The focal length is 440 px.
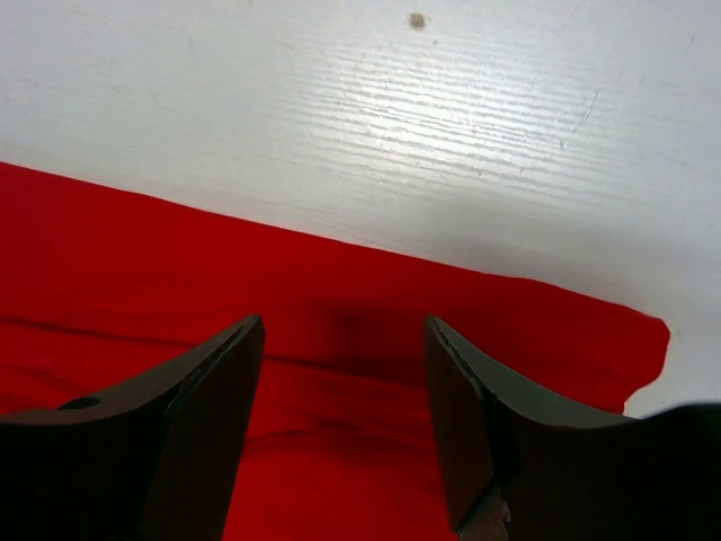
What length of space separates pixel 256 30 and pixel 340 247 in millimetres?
101

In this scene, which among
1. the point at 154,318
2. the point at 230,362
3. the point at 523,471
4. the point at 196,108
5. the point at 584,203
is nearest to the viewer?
the point at 523,471

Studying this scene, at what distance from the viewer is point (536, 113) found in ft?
0.563

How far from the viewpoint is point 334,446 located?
219mm

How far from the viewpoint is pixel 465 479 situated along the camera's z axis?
91 millimetres

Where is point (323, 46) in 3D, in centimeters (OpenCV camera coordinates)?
(-1.6, -9.8, 18.6)

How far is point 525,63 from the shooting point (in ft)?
0.555

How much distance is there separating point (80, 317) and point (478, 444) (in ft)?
0.757

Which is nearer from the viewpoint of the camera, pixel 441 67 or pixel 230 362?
pixel 230 362

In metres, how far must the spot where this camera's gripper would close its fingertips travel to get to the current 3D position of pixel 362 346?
0.060

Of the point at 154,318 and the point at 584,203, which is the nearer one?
the point at 584,203

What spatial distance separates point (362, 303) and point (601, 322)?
0.101 metres

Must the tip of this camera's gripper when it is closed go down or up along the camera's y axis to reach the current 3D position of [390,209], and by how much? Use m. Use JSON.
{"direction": "up", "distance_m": 0.046}

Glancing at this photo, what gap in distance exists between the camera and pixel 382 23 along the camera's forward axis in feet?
0.585

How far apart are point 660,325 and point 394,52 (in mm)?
154

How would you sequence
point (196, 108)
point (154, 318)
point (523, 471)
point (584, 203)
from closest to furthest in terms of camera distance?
point (523, 471), point (584, 203), point (196, 108), point (154, 318)

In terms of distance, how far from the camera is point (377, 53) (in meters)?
0.181

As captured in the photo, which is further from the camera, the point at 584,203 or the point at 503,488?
the point at 584,203

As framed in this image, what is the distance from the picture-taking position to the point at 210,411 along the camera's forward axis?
0.098m

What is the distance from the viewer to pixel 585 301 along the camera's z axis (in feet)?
0.593

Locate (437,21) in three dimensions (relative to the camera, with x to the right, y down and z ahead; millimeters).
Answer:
(30, -101, 174)

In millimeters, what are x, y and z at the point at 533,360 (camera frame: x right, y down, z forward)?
(75, 36, 191)

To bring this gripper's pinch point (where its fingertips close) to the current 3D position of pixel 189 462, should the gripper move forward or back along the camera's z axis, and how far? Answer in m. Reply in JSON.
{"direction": "back", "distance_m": 0.062}

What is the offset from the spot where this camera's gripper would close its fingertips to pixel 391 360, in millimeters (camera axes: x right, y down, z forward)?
(20, 22, 55)

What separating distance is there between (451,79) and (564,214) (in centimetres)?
7.1

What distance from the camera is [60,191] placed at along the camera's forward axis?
0.228m

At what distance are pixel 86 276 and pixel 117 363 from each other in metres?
0.049
